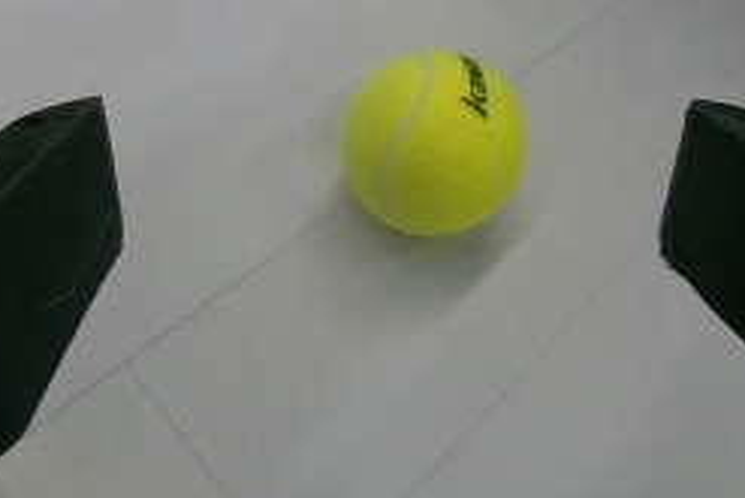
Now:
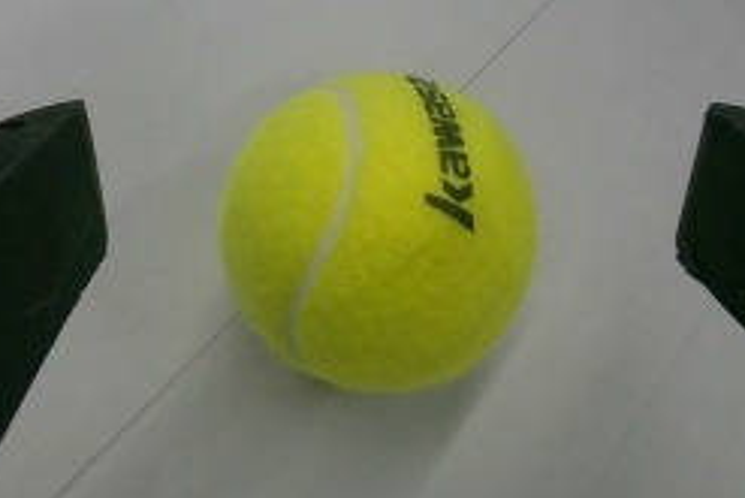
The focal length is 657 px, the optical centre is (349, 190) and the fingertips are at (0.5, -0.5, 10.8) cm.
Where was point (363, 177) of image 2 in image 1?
[429, 87]
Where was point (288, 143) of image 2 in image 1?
[388, 74]
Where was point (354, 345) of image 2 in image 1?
[418, 176]
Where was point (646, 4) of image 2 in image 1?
[619, 60]
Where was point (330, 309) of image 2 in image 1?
[406, 152]
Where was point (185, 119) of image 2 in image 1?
[309, 96]
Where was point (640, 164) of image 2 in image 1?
[608, 153]
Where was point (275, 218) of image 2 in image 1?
[382, 107]
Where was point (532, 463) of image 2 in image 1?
[523, 310]
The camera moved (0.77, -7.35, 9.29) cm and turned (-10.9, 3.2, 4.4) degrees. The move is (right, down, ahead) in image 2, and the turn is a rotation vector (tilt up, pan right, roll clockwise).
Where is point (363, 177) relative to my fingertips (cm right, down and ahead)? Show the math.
In image 1: (429, 87)
Lens distortion: small
With the camera's turn undone = (429, 87) rotated by (10.9, -3.2, -4.4) degrees = (382, -51)
Parallax in y = -51 − 177 = -228 px
Pixels from centre = -51 − 190 = -241 px
Depth = (focal length × move down − pixels from centre × move ahead) / parallax = (657 × (-7.35) − (-241) × 9.29) / (-228) = (-4828.95 − (-2238.89)) / (-228) = -2590.06 / (-228) = 11.4 cm
Right of the camera = (x − centre x) × depth / focal length = (363 − 349) × 11.4 / 657 = 0.2 cm
Down from the camera = (y − centre y) × depth / focal length = (177 − 190) × 11.4 / 657 = -0.2 cm
Offset = (right, down, depth) − fingertips = (0.2, -0.2, 11.4) − (0.5, -0.5, 10.8) = (-0.3, 0.3, 0.6) cm
Between the fingers? maybe
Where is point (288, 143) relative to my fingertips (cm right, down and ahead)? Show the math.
In image 1: (388, 74)
Lens distortion: small
With the camera's turn undone = (388, 74) rotated by (10.9, -3.2, -4.4) degrees = (338, -62)
Parallax in y = -62 − 143 = -205 px
Pixels from centre = -62 − 190 = -252 px
Depth = (focal length × move down − pixels from centre × move ahead) / parallax = (657 × (-7.35) − (-252) × 9.29) / (-205) = (-4828.95 − (-2341.08)) / (-205) = -2487.87 / (-205) = 12.1 cm
Right of the camera = (x − centre x) × depth / focal length = (288 − 349) × 12.1 / 657 = -1.1 cm
Down from the camera = (y − centre y) × depth / focal length = (143 − 190) × 12.1 / 657 = -0.9 cm
Offset = (right, down, depth) − fingertips = (-1.1, -0.9, 12.1) − (0.5, -0.5, 10.8) = (-1.6, -0.4, 1.3) cm
Between the fingers? maybe
